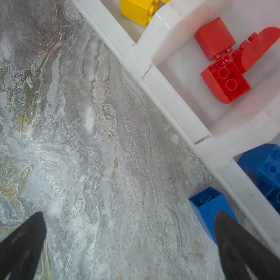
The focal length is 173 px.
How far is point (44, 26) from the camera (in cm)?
24.2
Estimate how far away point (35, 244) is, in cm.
8.6
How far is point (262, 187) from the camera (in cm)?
19.7
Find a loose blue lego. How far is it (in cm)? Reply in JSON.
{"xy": [210, 207], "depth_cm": 18.1}
